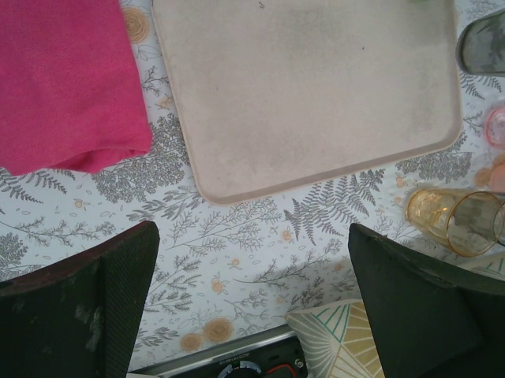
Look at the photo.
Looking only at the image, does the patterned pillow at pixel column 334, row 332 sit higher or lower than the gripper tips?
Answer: lower
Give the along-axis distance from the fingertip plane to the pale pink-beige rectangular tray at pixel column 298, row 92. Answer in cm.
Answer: roughly 26.7 cm
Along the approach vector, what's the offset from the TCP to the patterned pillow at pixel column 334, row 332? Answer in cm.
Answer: roughly 2.3 cm
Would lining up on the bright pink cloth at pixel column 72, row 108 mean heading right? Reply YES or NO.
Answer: NO
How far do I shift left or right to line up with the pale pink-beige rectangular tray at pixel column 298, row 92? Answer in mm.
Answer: right by 58 mm
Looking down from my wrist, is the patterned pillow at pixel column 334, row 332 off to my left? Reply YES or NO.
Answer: NO
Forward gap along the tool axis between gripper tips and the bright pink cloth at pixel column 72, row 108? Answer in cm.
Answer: roughly 17.8 cm
